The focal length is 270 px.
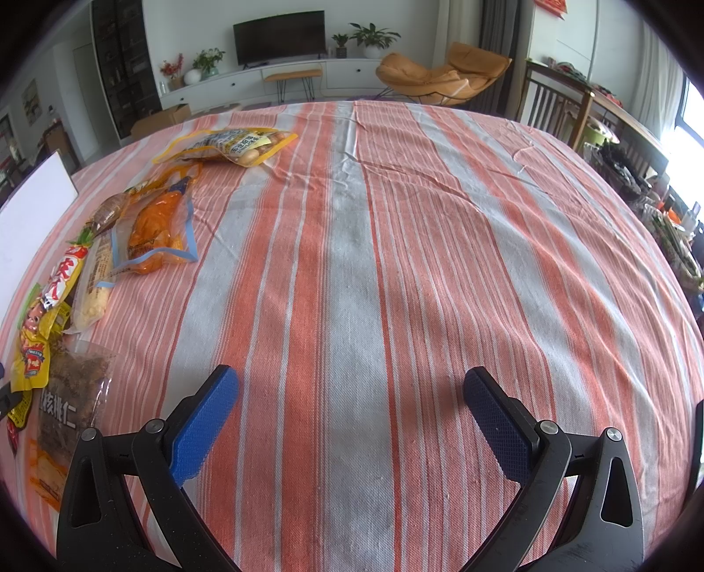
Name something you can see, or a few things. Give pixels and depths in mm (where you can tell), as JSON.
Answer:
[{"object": "yellow-rimmed nut bag", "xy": [232, 146], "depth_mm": 214}, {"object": "walnut bag", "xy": [70, 396]}, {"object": "orange pack", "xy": [153, 229], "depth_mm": 158}]

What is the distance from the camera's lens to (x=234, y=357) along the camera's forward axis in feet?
0.388

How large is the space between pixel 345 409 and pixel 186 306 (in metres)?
0.104

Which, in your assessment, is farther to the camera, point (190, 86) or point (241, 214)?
point (190, 86)

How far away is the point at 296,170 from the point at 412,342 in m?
0.175

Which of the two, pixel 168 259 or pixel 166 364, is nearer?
pixel 166 364

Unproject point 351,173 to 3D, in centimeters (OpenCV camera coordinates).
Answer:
(0.3, -9.7, 20.9)

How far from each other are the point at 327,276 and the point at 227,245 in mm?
72

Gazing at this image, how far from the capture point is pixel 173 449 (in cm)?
5.2

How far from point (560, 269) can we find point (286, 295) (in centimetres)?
18.1

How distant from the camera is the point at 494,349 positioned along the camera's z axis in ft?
0.386

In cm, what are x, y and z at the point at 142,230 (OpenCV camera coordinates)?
(-15.2, -4.5, 15.5)

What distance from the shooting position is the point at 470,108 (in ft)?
5.785

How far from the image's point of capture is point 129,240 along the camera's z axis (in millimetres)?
153

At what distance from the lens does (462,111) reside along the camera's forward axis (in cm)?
35.6

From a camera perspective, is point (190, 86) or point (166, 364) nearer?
point (166, 364)

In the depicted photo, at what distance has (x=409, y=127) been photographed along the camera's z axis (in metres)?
0.284

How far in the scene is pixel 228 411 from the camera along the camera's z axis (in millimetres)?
96
